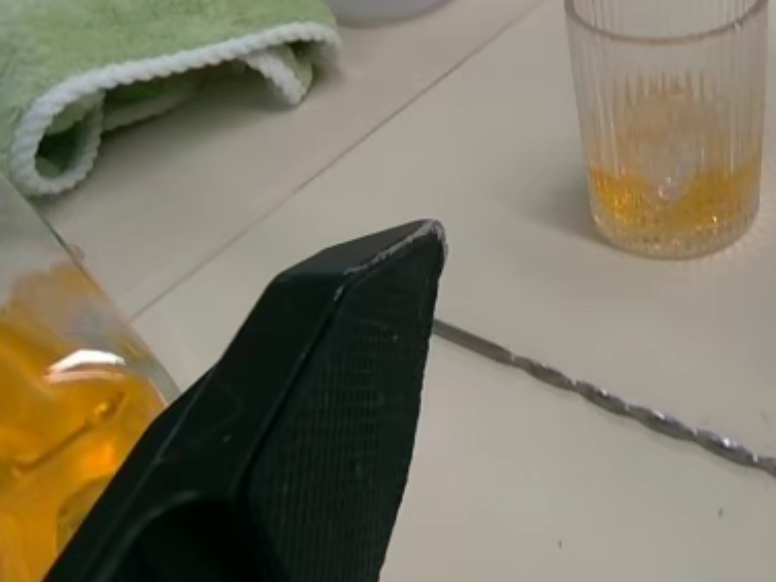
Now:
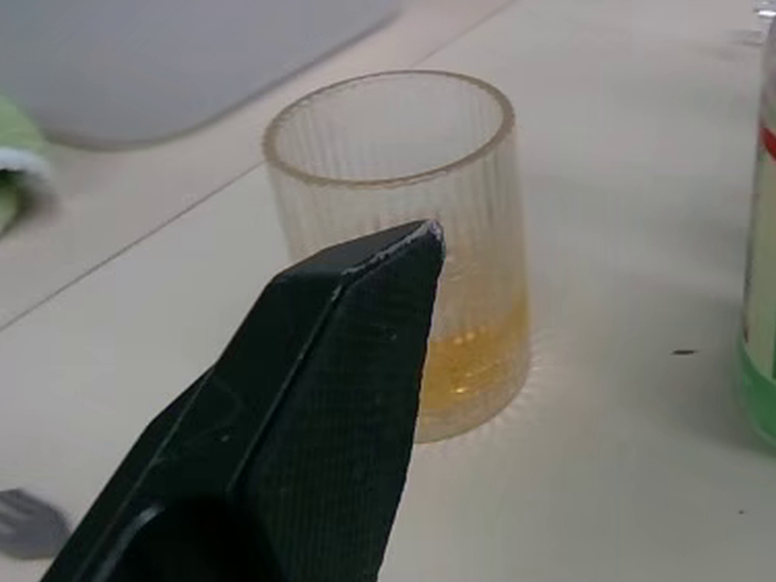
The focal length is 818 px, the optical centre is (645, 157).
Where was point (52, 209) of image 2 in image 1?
[339, 76]
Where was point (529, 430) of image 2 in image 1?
[760, 255]
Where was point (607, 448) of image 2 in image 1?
out of view
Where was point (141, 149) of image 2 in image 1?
[393, 25]
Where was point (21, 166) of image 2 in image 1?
[322, 37]
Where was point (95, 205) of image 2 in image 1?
[368, 72]
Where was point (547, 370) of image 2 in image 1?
[770, 209]
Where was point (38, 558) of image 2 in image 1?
hidden
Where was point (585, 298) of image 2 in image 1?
out of view
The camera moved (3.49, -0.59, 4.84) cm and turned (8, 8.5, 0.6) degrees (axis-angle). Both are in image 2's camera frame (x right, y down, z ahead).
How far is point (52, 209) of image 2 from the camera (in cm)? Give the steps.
Match in image 1: (339, 76)
Lens distortion: too large to triangulate
Depth ≈ 35.4 cm
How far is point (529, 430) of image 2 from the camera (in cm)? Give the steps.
Match in image 1: (760, 255)
Lens distortion: small
Corrected for the turn = (760, 255) rotated by (-8, -8.5, -0.6) degrees = (641, 372)
Shift in x = 641 - 529 = 112 px
Pixels from centre = 641 - 645 = -4 px
Depth = (focal length × move right - pixels from centre × move ahead) / shift = (818 × 3.49 - (-4) × 4.84) / 112 = (2854.82 - (-19.36)) / 112 = 2874.18 / 112 = 25.7 cm
